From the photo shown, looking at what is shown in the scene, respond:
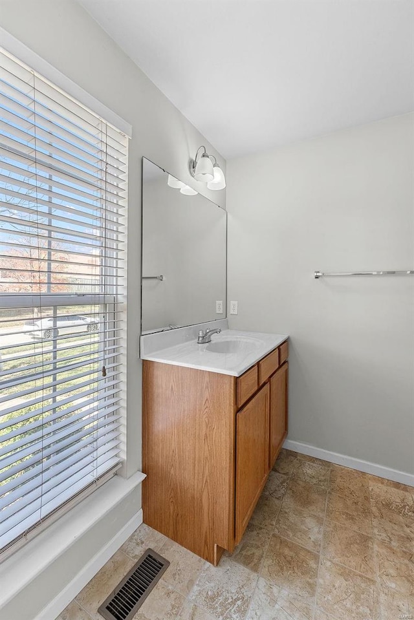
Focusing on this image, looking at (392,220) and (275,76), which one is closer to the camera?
(275,76)

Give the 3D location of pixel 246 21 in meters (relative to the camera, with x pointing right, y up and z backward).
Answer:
(0.17, 1.24, -1.19)

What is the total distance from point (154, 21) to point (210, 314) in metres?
1.64

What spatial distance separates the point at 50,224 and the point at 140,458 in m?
1.22

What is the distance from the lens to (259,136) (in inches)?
80.0

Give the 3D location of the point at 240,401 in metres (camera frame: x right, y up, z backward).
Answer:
(0.15, -0.41, -1.26)

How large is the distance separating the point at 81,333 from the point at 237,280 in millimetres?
1455

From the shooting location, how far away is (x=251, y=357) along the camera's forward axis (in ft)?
4.75

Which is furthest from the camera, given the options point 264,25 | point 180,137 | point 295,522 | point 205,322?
point 205,322

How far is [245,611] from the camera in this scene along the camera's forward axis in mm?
1077

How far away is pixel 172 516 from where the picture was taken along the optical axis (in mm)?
1390

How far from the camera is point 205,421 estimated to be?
128 centimetres

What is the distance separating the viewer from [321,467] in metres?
1.98

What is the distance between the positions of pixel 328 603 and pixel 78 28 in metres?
2.53

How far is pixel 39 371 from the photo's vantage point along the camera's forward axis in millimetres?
1034

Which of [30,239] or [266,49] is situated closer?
[30,239]

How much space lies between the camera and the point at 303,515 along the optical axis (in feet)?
5.06

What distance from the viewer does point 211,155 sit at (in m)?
2.16

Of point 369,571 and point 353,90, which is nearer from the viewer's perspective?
point 369,571

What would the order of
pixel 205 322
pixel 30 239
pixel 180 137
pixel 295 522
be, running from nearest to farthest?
pixel 30 239 → pixel 295 522 → pixel 180 137 → pixel 205 322

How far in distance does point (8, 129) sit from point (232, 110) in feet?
4.47

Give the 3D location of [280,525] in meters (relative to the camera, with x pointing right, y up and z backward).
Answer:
(0.39, -1.15, -1.47)

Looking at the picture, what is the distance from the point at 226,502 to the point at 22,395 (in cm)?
95
